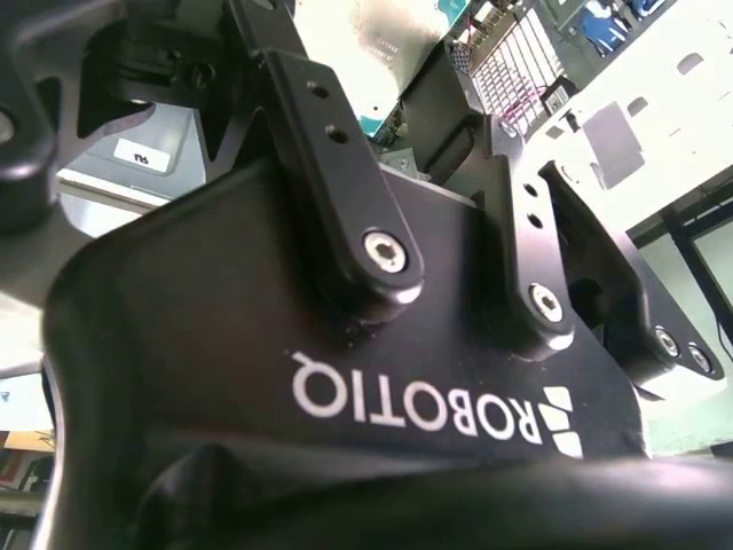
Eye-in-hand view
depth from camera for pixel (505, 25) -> 301 mm
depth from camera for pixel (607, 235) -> 122 mm
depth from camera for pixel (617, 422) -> 88 mm
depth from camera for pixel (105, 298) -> 59 mm
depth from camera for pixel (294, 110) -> 85 mm
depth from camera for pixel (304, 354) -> 66 mm
